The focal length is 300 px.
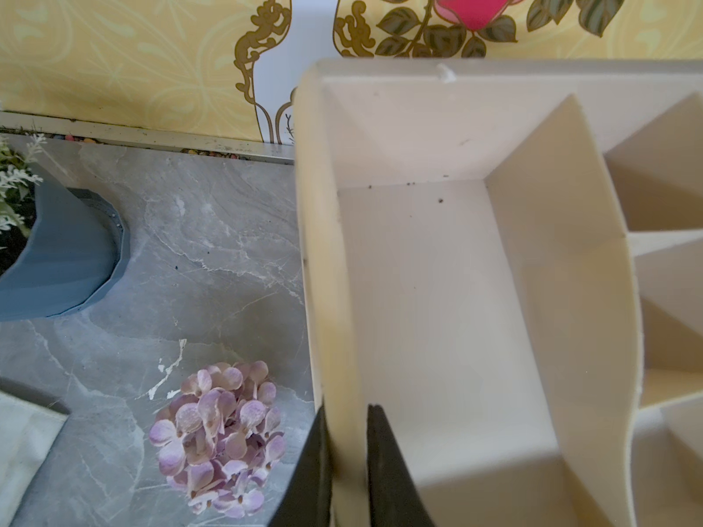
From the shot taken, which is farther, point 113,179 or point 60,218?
point 113,179

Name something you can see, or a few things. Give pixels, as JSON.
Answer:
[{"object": "cream organizer", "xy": [424, 297]}]

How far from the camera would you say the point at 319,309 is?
7.9 cm

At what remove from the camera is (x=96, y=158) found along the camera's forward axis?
348mm

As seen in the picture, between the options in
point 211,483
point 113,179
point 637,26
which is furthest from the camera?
point 113,179

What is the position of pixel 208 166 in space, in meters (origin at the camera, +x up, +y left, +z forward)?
(0.116, 0.181, 0.368)

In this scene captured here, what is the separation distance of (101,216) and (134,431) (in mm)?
214

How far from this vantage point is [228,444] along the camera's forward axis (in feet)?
0.681

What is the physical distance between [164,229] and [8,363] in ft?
0.603

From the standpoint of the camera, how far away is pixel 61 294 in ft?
0.838

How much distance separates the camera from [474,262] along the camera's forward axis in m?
0.157

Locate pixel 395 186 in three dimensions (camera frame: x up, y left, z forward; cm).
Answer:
(3.9, -2.4, 15.9)

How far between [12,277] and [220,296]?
161mm

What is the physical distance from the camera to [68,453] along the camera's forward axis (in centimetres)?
27.9

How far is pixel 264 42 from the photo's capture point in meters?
0.273

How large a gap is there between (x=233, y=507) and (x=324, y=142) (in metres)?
0.260

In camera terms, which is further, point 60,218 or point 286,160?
point 286,160

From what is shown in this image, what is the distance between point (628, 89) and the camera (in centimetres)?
11.3
